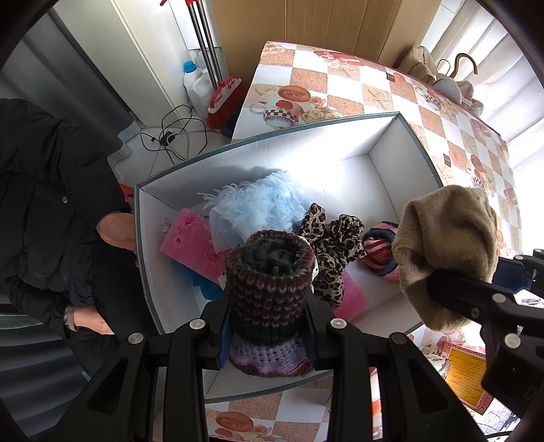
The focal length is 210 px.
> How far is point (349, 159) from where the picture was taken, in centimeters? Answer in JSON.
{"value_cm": 25.7}
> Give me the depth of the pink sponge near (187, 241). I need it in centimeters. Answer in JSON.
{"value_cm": 17.5}
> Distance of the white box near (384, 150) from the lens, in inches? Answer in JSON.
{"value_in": 8.7}
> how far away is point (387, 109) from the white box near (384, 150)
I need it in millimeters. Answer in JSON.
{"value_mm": 141}
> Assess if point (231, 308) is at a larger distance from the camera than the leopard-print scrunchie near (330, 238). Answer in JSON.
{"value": false}
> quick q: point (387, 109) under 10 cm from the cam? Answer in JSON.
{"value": false}
